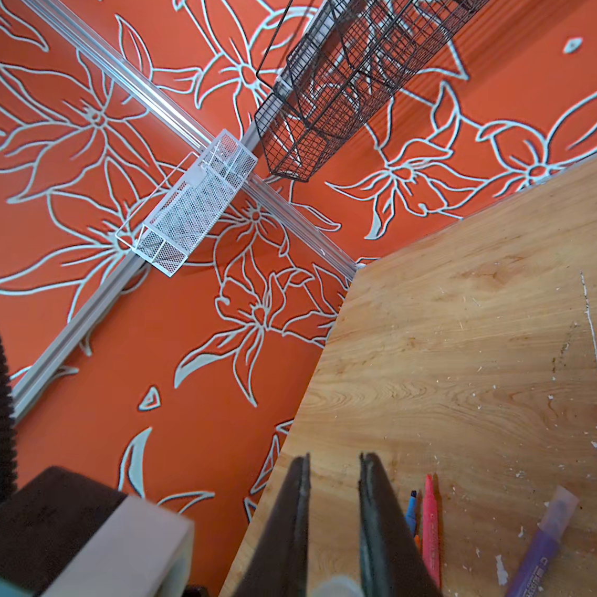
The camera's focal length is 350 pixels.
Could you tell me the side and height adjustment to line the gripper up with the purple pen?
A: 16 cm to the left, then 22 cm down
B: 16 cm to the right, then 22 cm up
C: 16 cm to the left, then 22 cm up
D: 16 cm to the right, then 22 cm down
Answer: D
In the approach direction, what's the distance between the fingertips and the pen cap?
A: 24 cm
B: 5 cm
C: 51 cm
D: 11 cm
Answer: D
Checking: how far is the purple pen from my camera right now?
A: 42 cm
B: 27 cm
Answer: B
